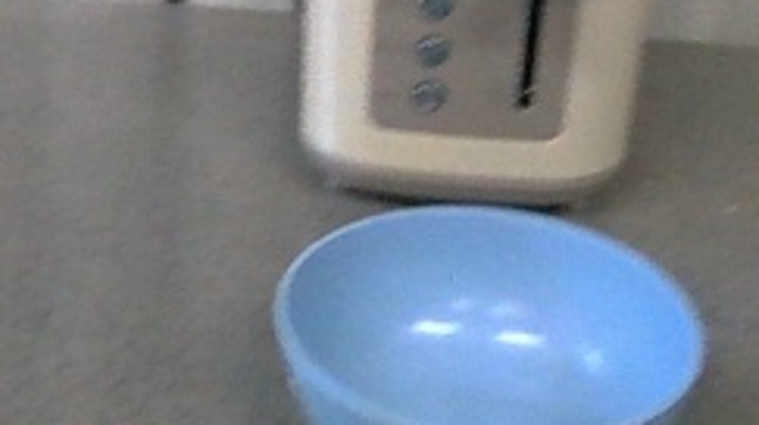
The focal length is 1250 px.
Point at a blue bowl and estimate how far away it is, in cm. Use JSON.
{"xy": [495, 364], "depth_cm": 45.9}
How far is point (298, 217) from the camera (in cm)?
59.1
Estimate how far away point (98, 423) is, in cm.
45.4
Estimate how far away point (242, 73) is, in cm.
75.5
